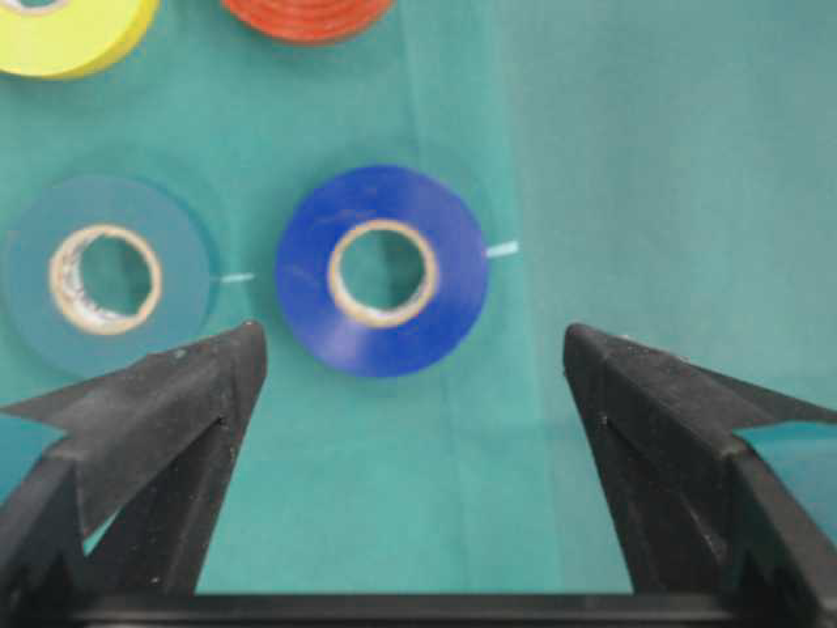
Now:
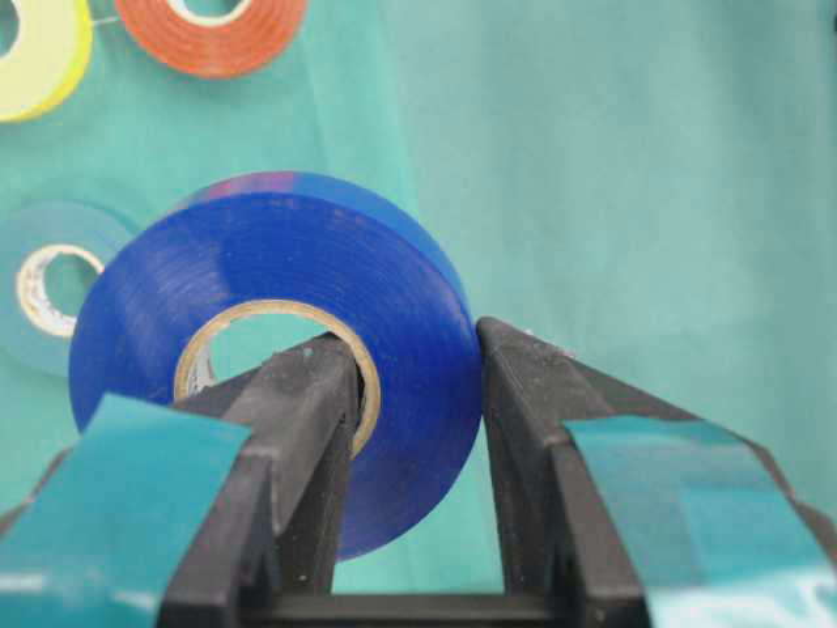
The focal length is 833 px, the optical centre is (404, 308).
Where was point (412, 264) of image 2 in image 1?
moved
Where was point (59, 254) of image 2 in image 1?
[101, 236]
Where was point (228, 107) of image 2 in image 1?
[310, 80]
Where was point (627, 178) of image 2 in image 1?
[759, 193]
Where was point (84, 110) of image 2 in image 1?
[143, 71]
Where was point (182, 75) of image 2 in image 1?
[260, 38]
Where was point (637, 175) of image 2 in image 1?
[771, 191]
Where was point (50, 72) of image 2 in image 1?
[110, 21]
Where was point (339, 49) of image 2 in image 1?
[443, 20]
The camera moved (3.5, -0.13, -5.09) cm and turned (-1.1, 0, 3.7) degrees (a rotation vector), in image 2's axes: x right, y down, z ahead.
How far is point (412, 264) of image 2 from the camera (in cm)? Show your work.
Match in image 1: it moved, so can't triangulate
Estimated depth ≈ 13.9 cm
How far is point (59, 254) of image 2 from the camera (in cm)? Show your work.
Match in image 1: (101, 236)
Lens distortion: small
With the camera's turn undone = (101, 236) rotated by (1.1, 0, -3.7) degrees = (96, 240)
Parallax in x = 96 - 59 = 37 px
Pixels from centre = 96 - 404 = -308 px
Depth = (focal length · move right - pixels from centre · move ahead) / parallax = (833 · 3.5 - (-308) · (-5.09)) / 37 = (2915.5 - 1567.72) / 37 = 1347.78 / 37 = 36.4 cm
